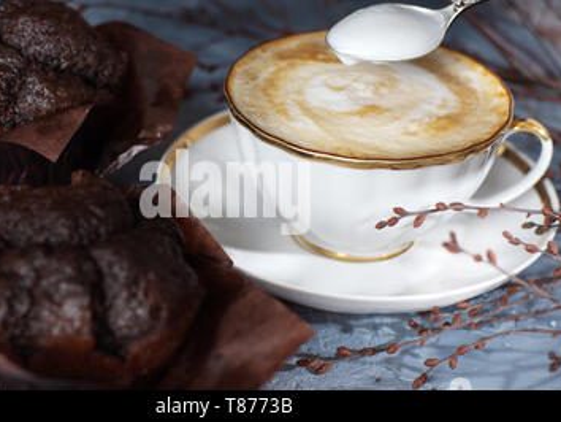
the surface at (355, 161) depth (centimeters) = 36.8
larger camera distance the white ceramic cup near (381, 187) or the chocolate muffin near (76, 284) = white ceramic cup
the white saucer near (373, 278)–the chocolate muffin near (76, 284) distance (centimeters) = 12.3
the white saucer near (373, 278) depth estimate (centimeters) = 40.0
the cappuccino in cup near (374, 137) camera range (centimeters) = 38.2
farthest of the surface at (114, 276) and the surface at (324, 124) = surface at (324, 124)
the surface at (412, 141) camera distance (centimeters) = 38.0
